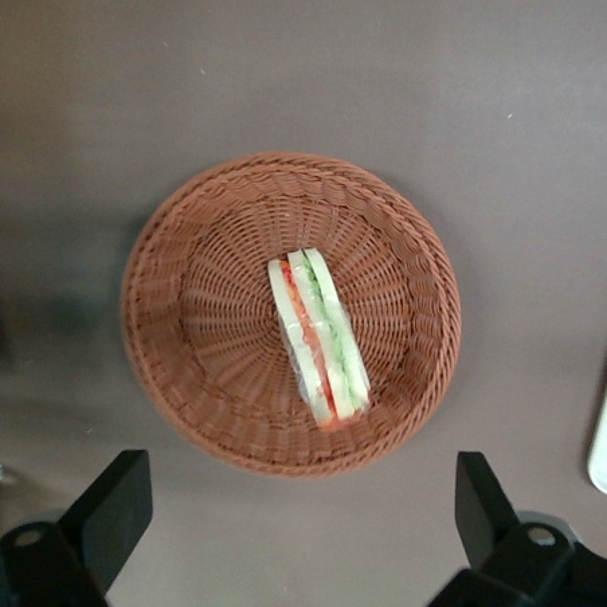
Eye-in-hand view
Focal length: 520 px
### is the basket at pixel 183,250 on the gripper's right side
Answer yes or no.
no

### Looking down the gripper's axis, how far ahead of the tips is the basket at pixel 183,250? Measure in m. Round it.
0.32 m forward.

